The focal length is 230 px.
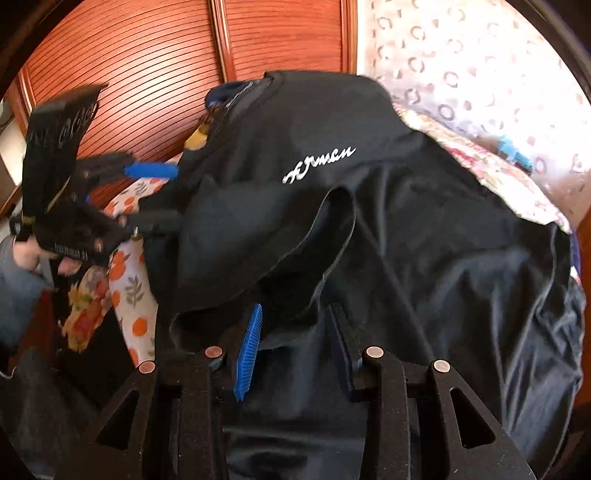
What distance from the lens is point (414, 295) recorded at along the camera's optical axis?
13.5 cm

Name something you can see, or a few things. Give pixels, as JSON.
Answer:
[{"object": "ribbed wooden panel", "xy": [147, 74]}]

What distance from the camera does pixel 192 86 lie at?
56.7 cm

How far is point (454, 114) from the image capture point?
4.033 feet

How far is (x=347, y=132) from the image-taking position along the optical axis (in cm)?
20.1

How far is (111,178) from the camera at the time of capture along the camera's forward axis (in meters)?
0.156

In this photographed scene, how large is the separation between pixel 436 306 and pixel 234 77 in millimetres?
874

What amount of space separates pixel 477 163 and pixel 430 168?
0.902m

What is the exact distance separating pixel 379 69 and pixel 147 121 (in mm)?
1926

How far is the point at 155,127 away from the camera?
0.569 m

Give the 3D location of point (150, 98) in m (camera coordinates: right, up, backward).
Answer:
(-0.456, 0.482, -0.490)

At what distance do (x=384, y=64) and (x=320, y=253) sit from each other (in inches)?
85.05

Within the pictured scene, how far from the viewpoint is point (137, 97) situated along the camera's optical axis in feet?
1.498

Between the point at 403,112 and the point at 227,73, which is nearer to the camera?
the point at 227,73

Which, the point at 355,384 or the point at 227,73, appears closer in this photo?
the point at 355,384

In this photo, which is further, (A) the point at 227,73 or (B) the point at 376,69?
(B) the point at 376,69

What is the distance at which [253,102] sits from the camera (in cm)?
20.3

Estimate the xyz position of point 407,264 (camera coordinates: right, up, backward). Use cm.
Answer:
(8.1, -1.0, -15.0)
